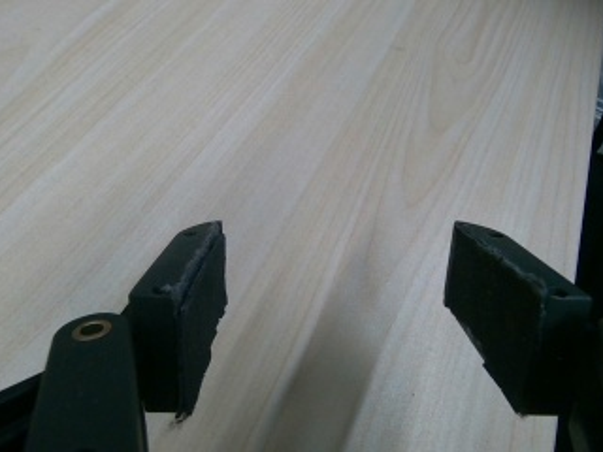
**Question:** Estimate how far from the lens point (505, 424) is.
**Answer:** 12.6 cm

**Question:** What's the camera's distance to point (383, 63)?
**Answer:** 19.6 cm

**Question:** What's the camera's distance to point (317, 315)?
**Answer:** 13.4 cm

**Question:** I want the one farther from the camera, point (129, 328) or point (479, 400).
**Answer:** point (479, 400)

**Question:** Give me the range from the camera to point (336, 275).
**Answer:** 14.1 cm

